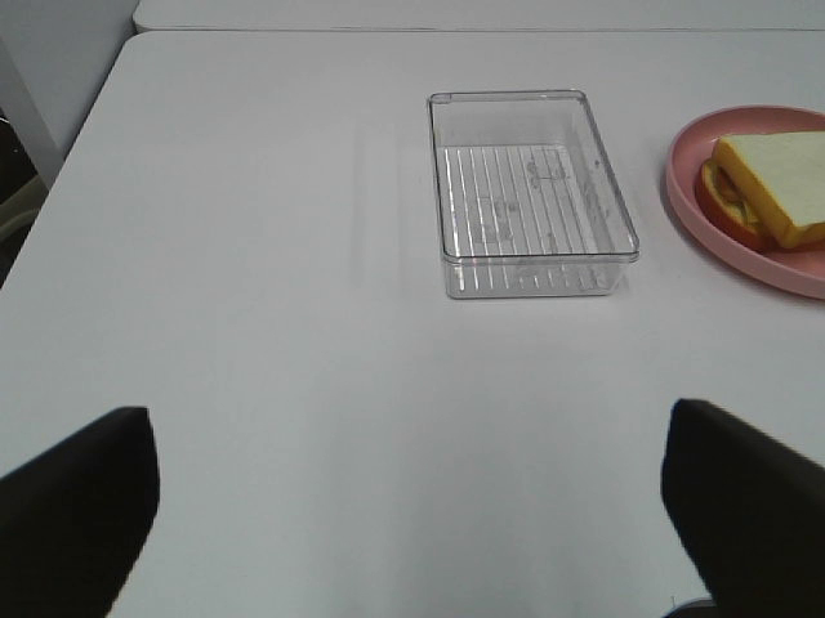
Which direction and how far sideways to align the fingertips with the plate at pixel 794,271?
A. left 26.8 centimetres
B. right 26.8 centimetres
B

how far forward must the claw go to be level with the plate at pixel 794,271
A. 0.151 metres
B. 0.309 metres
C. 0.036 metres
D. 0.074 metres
B

